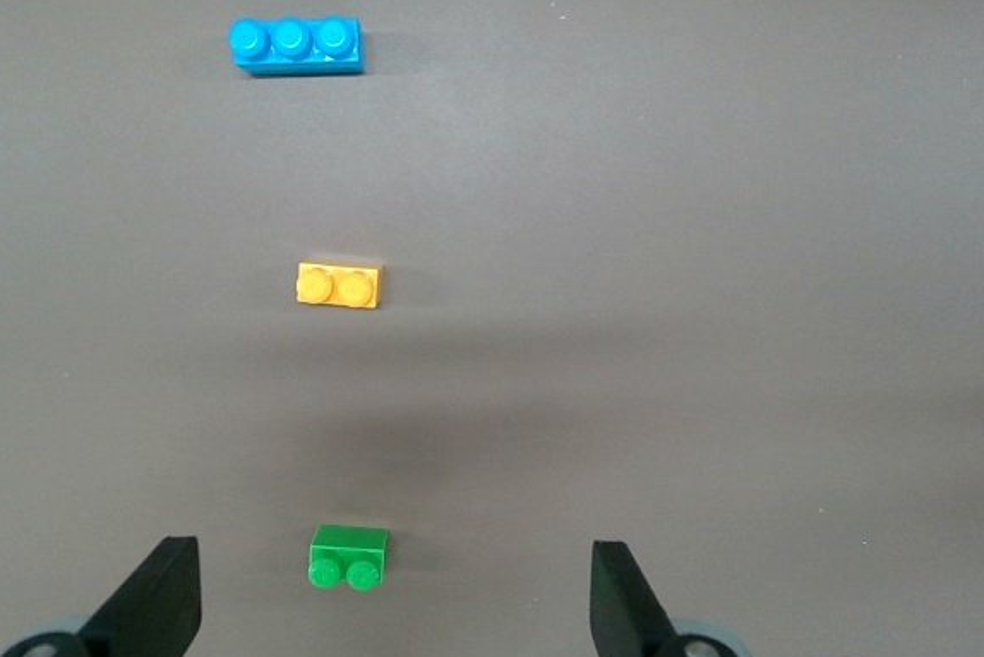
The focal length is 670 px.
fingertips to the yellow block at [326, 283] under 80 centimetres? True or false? true
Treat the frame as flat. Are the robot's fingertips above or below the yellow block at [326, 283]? below
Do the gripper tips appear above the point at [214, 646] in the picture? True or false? true
